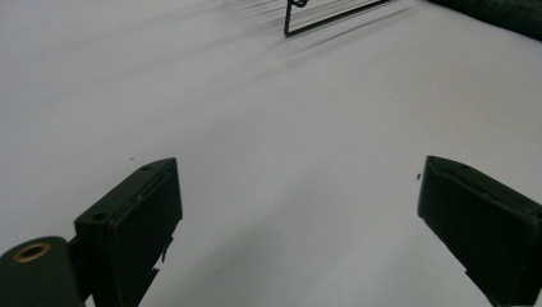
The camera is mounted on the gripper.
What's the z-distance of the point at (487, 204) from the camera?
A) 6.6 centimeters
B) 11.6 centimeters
A
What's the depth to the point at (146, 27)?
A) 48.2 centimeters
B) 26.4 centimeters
B
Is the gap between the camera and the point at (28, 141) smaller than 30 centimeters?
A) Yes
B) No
A
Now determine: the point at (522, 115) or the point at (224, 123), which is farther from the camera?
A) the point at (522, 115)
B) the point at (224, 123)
A
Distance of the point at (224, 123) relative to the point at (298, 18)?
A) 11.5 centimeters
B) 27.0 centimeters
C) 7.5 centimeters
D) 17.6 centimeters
D
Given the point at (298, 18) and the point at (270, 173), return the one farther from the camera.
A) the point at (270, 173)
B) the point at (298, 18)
B
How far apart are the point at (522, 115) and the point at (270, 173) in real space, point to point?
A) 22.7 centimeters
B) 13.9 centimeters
A
